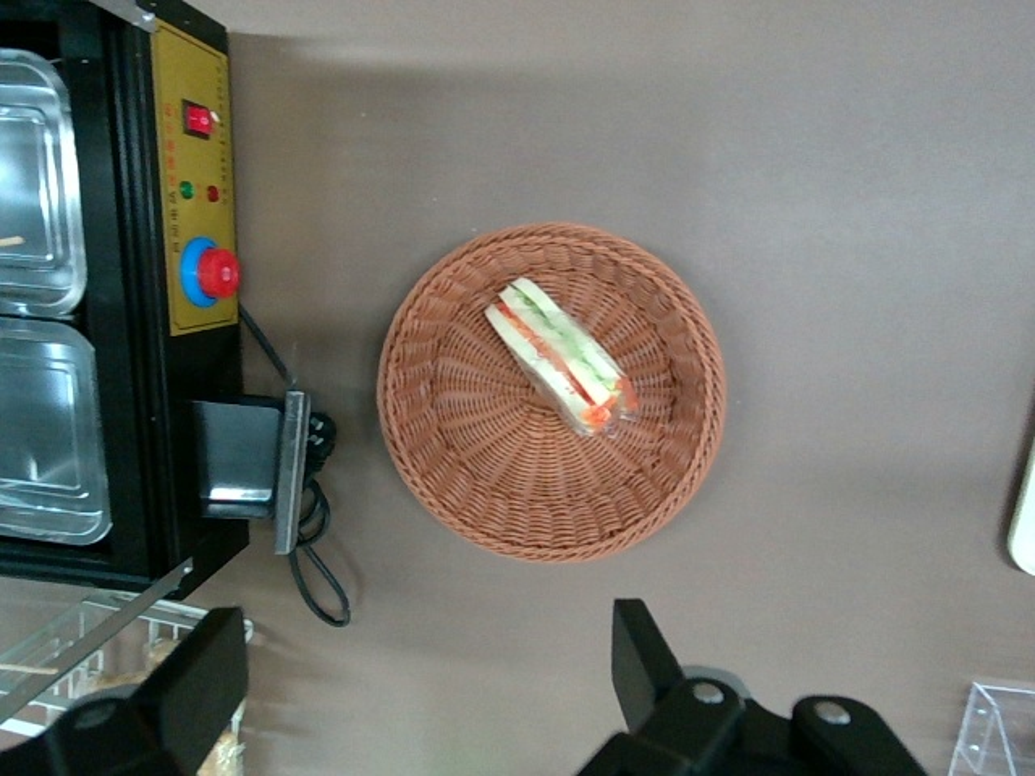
Operator: Width of the plastic-wrapped sandwich please. (Unit: mm) Format: JSON
Robot: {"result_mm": 55}
Operator: Can I get the width of the round reddish-brown basket, in mm? Format: JSON
Robot: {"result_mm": 290}
Operator: Compare the round reddish-brown basket with the plastic-wrapped sandwich: which one is closer to the camera? Format: JSON
Robot: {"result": "plastic-wrapped sandwich"}
